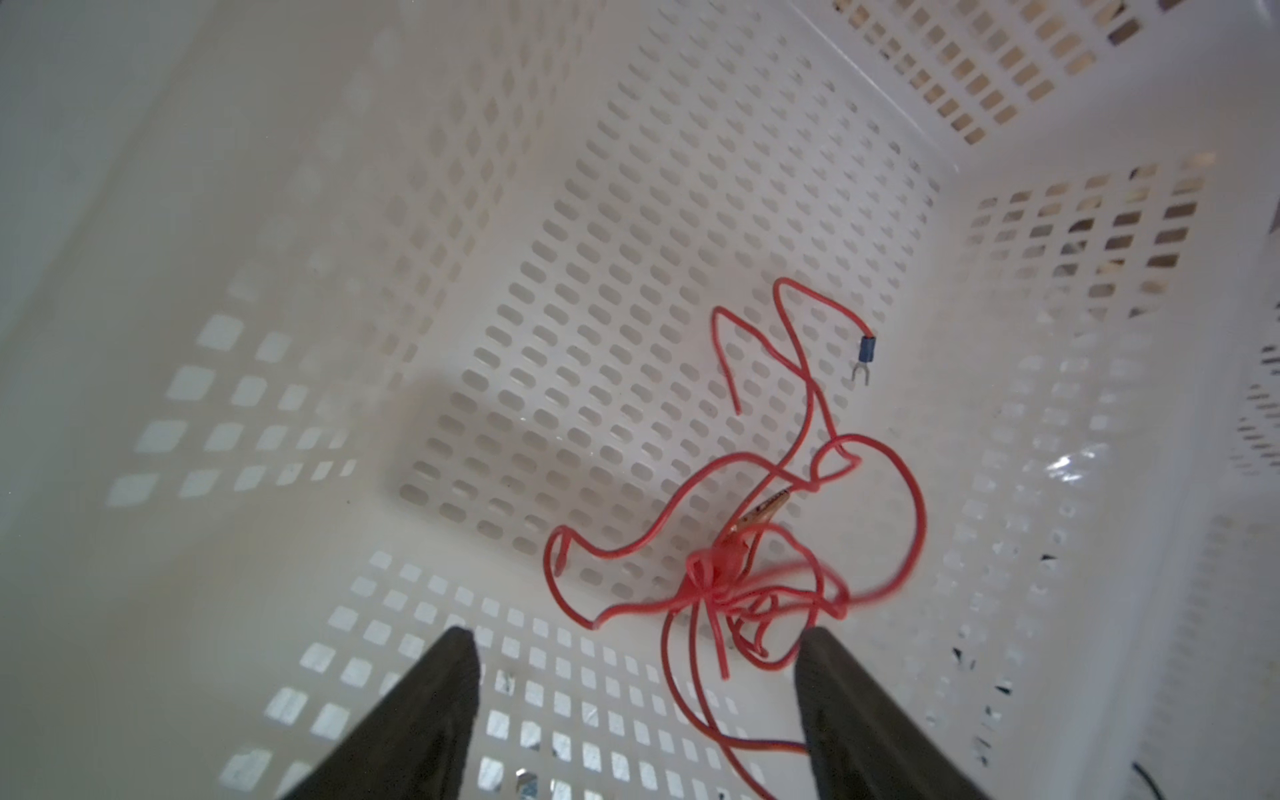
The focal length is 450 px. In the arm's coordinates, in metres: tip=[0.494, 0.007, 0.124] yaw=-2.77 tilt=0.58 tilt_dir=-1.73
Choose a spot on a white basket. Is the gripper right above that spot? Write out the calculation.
White basket: at (380, 237)
Spot straight below the gripper: (560, 534)
Gap right in the image ≈ -0.057 m
Gap up in the image ≈ 0.091 m
Image right, in the arm's axes = (cos(yaw), sin(yaw)) = (cos(-2.77), sin(-2.77)) = (-0.932, -0.363)
Image up, in the arm's axes = (-sin(yaw), cos(yaw)) = (0.363, -0.932)
Move = gap right × image right + gap up × image up = -0.057 × (-0.932, -0.363) + 0.091 × (0.363, -0.932) = (0.086, -0.064) m
Target = tip + move = (0.494, 0.007) + (0.086, -0.064) = (0.580, -0.057) m
Length of the move = √(0.086² + (-0.064)²) = 0.107 m
Lined up (within 0.02 m)? 0.107 ≥ 0.02, so no
